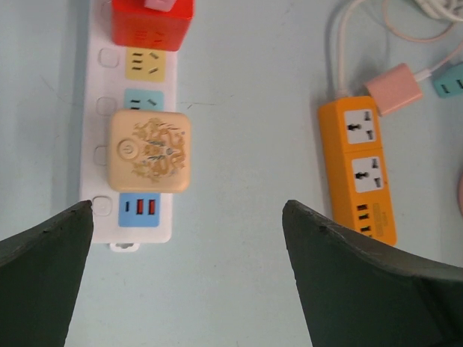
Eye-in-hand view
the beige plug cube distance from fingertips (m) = 0.086
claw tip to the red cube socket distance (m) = 0.161
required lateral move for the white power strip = left
